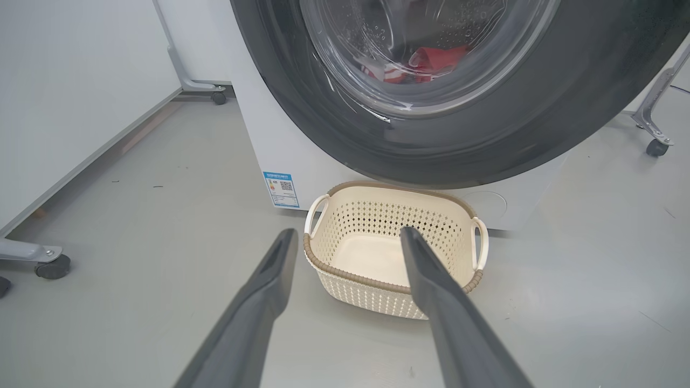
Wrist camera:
- the point at (163, 232) depth value: 64cm
- larger camera distance the point at (586, 53) or the point at (378, 172): The point at (378, 172)
- the point at (342, 111) distance from viewpoint: 39cm
- the point at (358, 255) compared to the point at (532, 177), nearer: The point at (532, 177)
- depth reading for the point at (614, 324): 44cm
- range the point at (586, 53) to the point at (378, 172): 28cm
